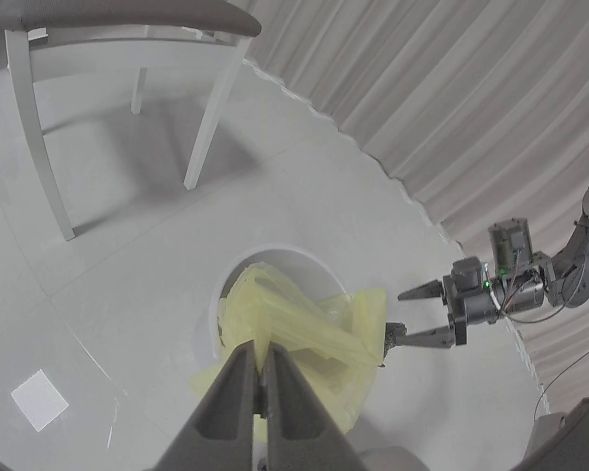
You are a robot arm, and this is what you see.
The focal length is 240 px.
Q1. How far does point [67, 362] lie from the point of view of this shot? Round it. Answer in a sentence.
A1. It's 28 centimeters away.

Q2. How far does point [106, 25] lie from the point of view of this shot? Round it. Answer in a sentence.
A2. It's 14 centimeters away.

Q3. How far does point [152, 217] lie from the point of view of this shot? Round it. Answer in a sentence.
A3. It's 51 centimeters away.

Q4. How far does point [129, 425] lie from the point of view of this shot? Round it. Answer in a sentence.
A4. It's 29 centimeters away.

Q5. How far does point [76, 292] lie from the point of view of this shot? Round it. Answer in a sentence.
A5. It's 34 centimeters away.

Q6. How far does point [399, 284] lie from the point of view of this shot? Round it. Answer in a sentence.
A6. It's 90 centimeters away.

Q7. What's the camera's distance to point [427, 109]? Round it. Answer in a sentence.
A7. I'd estimate 110 centimeters.

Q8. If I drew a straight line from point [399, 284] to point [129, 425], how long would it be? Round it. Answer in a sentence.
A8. It's about 92 centimeters.

